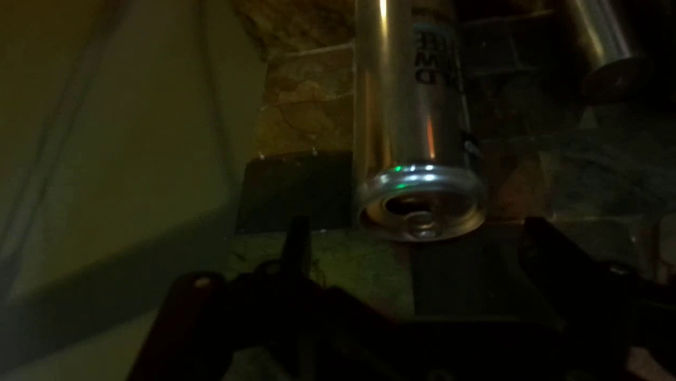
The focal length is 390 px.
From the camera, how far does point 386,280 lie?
19.2cm

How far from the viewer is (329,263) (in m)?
0.20

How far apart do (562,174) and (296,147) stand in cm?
14.9

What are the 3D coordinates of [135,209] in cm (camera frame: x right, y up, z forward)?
(-13.8, -1.3, 26.7)

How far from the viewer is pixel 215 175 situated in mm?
264

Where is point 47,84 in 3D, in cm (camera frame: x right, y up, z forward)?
(-26.9, 9.8, 36.4)

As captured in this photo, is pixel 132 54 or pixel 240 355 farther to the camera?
pixel 132 54

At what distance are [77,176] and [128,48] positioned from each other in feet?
0.44

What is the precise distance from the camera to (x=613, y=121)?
8.08 inches

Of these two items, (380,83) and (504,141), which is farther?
(504,141)

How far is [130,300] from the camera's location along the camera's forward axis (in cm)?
23.3

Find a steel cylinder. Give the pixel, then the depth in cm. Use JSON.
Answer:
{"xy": [605, 38], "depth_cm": 19.5}

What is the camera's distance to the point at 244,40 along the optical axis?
1.062 feet

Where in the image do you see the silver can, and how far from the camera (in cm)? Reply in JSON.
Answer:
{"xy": [415, 121], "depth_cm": 15.7}

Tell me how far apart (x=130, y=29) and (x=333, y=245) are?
315 millimetres

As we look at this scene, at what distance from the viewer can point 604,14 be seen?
202mm

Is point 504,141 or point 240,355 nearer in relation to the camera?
point 240,355

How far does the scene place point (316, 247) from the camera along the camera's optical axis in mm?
209

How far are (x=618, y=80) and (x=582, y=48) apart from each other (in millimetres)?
24
